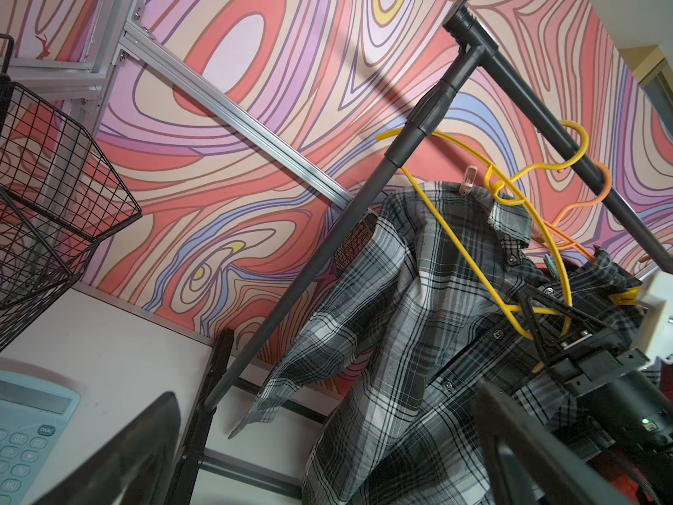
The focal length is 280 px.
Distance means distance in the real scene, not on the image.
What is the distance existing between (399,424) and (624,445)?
216 mm

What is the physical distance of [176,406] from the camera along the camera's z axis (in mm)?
87

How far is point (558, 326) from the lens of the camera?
1.122 feet

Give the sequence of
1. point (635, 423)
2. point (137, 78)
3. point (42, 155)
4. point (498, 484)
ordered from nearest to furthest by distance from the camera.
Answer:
1. point (498, 484)
2. point (635, 423)
3. point (42, 155)
4. point (137, 78)

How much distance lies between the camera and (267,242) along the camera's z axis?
23.86 inches

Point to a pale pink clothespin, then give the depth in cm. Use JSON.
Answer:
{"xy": [466, 185], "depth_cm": 42.3}

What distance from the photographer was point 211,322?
67.2 cm

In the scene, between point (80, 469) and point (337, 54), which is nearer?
point (80, 469)

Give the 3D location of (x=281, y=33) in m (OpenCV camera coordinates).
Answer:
(-0.088, -0.324, 0.435)

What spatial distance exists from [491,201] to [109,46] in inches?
22.43

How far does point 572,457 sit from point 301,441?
674mm

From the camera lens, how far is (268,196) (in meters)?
0.559

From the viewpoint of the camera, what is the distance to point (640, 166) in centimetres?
66.8

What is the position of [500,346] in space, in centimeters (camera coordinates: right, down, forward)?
(21.7, 11.7, 39.7)

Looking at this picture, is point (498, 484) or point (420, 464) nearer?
point (498, 484)

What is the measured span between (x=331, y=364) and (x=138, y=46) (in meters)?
0.557

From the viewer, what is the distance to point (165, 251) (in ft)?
1.867

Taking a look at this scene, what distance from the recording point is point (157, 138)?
0.465m
